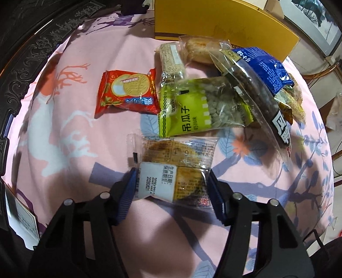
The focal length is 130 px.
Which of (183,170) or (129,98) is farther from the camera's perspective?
(129,98)

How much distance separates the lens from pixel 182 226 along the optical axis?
11.5 cm

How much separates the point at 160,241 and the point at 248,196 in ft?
0.36

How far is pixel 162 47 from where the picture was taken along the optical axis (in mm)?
179

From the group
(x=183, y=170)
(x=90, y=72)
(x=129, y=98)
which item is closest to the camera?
(x=183, y=170)

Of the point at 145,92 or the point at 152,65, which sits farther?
the point at 152,65

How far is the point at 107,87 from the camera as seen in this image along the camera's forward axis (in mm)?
138

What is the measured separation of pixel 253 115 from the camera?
0.402 ft

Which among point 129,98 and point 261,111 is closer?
point 261,111

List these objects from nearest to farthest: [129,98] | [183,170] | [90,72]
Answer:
[183,170], [129,98], [90,72]

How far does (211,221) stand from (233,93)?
0.482 feet

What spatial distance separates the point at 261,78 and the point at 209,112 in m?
0.08

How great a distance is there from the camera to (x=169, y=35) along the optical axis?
0.691 ft

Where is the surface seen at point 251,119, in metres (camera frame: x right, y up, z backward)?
(0.085, 0.021, -0.122)

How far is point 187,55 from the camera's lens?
0.18 m

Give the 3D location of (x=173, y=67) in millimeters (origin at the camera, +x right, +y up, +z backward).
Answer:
(3, 94, -156)

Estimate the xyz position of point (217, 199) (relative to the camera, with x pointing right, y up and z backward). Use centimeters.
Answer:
(3.1, -4.0, -7.8)

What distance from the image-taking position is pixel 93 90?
0.17m

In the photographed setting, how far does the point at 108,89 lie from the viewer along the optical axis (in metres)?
0.14

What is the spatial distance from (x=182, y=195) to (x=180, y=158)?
0.100ft

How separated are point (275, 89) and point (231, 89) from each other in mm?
61

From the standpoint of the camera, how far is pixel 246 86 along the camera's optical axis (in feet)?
0.36

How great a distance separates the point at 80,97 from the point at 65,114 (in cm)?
3.5
